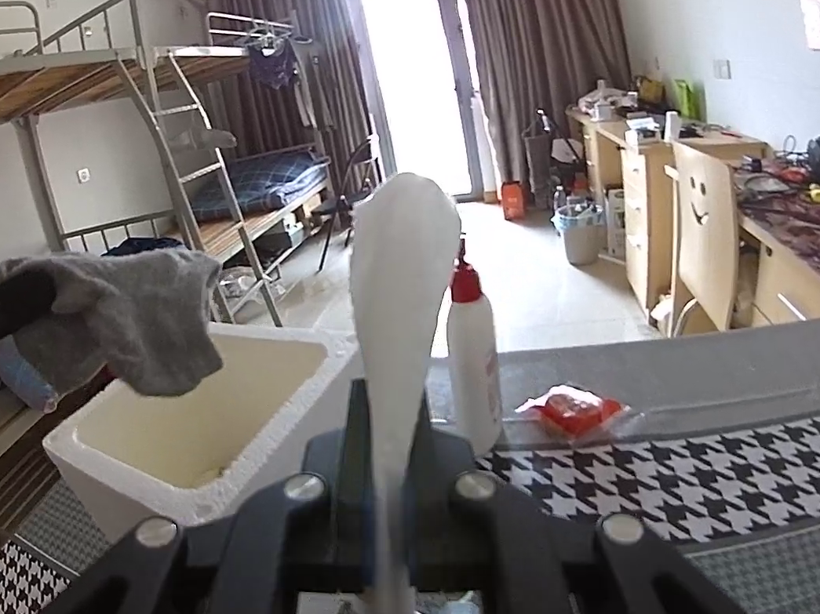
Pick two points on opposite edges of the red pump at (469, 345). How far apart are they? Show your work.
True span: about 3.9 cm
Endpoints: (448, 347), (496, 343)
Span in the image = sqrt((496 - 448)^2 + (347 - 343)^2) = 48 px
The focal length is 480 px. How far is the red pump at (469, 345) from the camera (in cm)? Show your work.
Depth = focal length * true span / span in the image = 480 * 3.9 / 48 = 39.0 cm
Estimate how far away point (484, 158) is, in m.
3.815
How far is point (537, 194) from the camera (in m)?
3.275
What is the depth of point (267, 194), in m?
3.138
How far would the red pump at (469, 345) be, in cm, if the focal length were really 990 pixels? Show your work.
Depth = focal length * true span / span in the image = 990 * 3.9 / 48 = 80.4 cm
